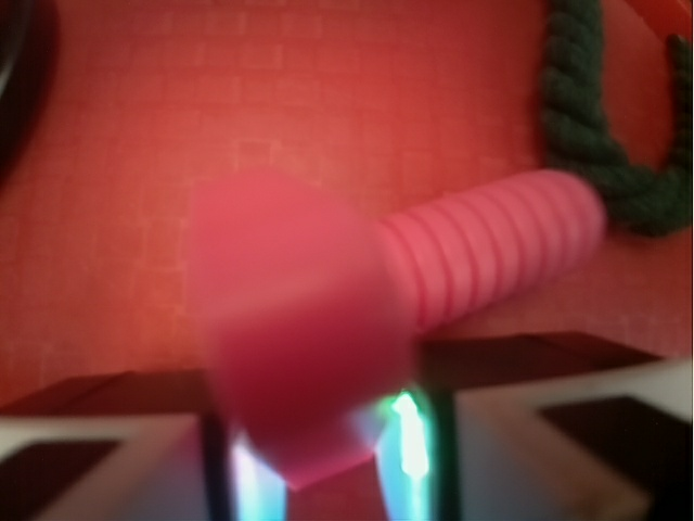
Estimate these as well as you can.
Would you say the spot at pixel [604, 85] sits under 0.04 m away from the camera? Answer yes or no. no
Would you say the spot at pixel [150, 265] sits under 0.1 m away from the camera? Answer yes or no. yes
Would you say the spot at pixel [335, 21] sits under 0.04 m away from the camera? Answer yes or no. no
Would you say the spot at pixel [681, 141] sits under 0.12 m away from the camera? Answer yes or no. yes
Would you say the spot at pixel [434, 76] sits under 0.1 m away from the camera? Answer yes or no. yes
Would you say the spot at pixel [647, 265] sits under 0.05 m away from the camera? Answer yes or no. no
